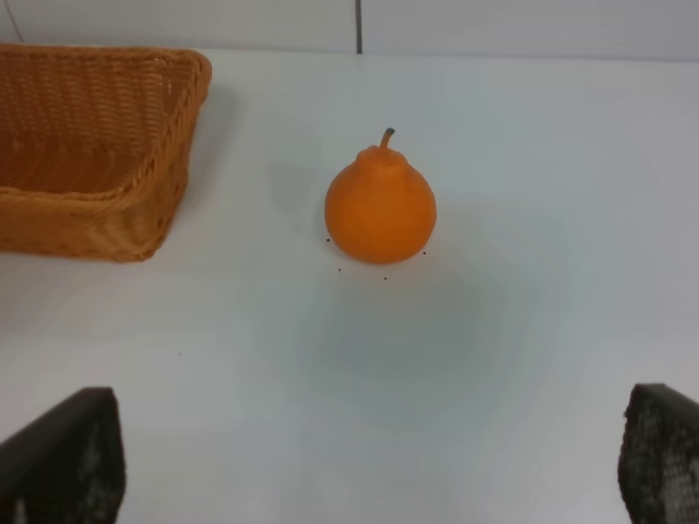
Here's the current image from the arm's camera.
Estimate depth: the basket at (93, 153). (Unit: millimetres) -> 610 mm
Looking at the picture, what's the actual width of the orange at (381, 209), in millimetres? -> 81 mm
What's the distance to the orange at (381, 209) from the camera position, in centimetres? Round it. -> 47 cm
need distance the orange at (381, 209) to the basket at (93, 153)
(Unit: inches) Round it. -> 12 in
